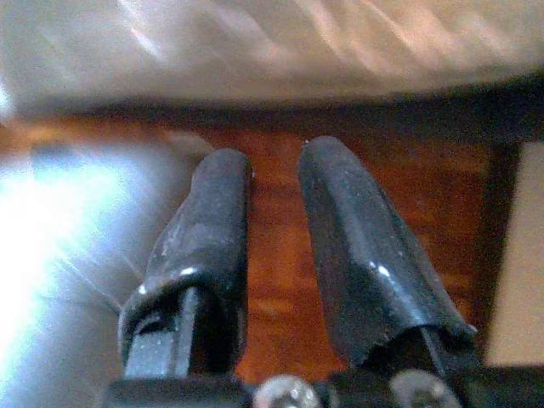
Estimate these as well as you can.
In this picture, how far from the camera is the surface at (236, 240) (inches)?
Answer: ~2.4 in
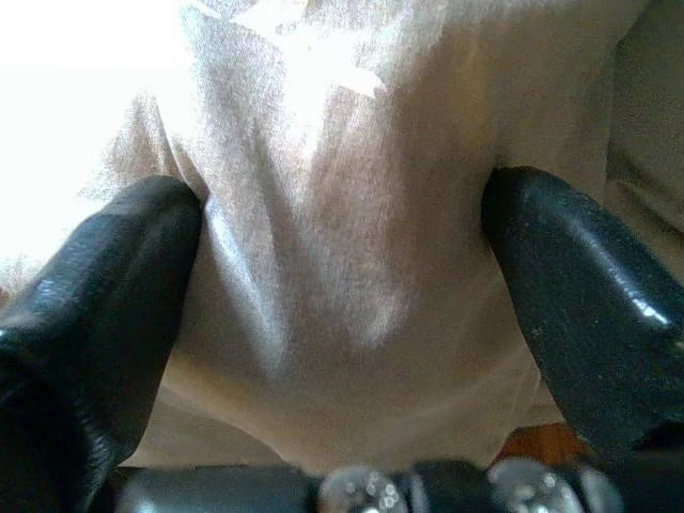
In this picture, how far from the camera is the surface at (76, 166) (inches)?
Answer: ~3.7 in
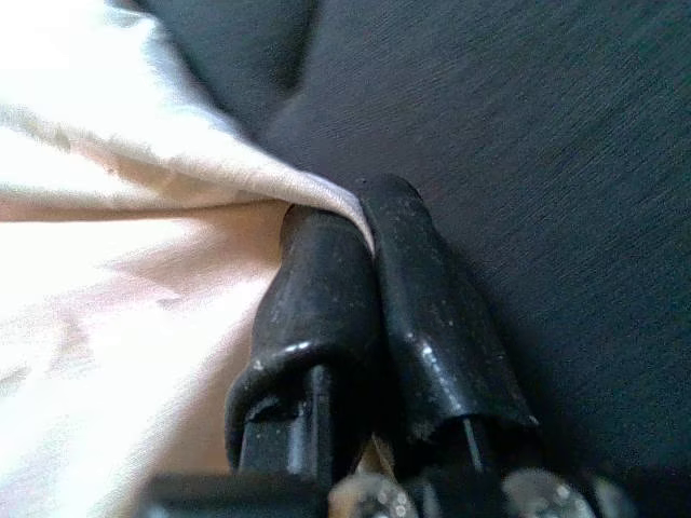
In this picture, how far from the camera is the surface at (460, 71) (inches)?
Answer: ~5.2 in
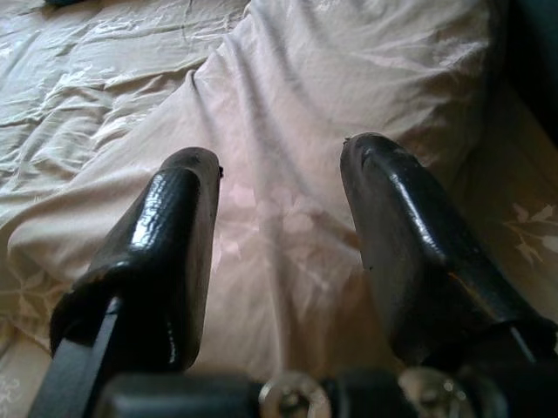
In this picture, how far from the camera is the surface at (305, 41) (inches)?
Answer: ~16.7 in
